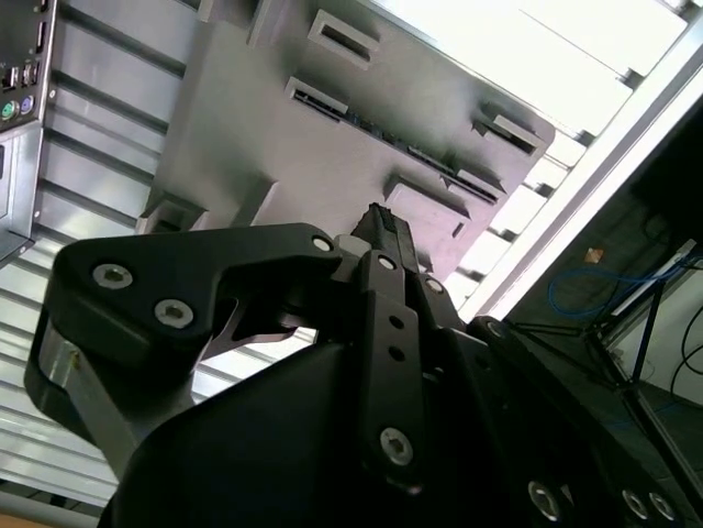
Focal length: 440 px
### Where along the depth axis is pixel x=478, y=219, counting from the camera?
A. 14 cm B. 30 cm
B. 30 cm

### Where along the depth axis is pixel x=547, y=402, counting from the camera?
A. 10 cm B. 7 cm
A. 10 cm

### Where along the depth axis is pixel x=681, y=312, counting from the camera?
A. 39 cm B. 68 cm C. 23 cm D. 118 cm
D. 118 cm

